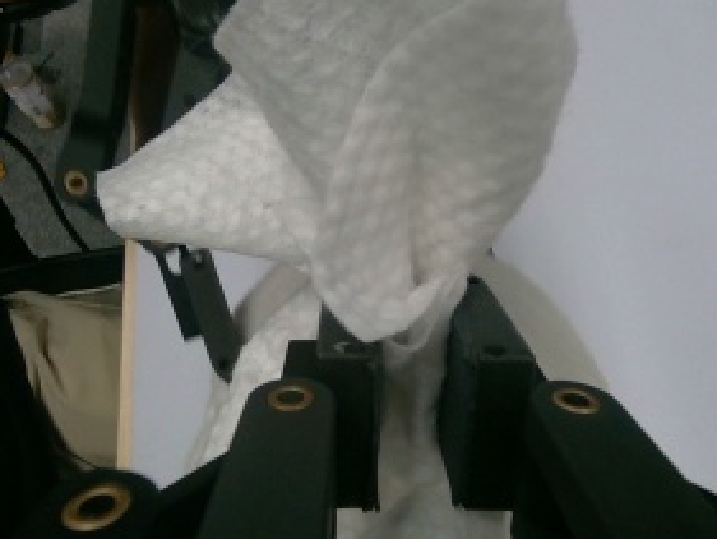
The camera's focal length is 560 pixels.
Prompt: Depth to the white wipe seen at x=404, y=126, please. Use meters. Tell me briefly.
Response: Maybe 0.073 m.

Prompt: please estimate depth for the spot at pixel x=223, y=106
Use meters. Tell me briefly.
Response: That's 0.101 m.

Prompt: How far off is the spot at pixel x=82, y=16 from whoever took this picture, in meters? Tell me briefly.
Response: It's about 1.272 m away.

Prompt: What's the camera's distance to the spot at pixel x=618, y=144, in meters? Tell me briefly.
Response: Roughly 0.323 m.

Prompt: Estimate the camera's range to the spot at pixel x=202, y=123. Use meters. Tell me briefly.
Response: Somewhere near 0.101 m.

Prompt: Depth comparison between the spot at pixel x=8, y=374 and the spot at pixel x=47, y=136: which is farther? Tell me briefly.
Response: It would be the spot at pixel x=47, y=136.

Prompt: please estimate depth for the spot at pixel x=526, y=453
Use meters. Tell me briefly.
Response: It's roughly 0.074 m from the lens.

